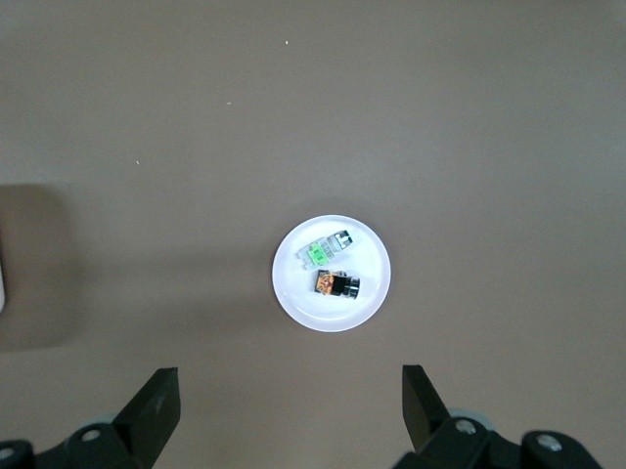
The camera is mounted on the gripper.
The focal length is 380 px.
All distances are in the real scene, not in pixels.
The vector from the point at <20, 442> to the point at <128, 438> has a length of 2.7 centimetres.
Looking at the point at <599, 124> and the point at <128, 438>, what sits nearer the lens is the point at <128, 438>.
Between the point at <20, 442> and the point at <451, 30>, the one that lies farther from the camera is the point at <451, 30>.
